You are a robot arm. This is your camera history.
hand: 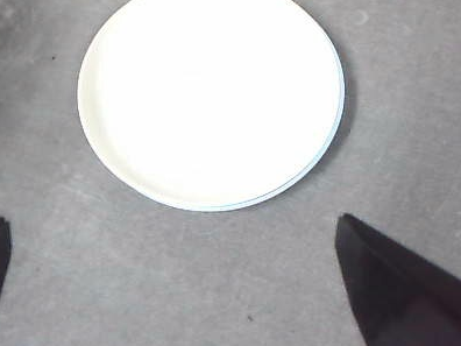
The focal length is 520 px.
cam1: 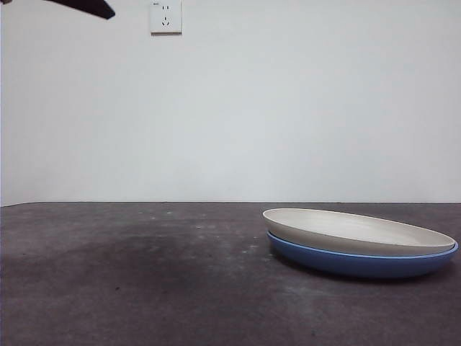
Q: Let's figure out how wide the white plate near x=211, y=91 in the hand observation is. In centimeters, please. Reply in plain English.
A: Edge to edge, the white plate near x=211, y=91 in the hand observation spans 20.1 centimetres.
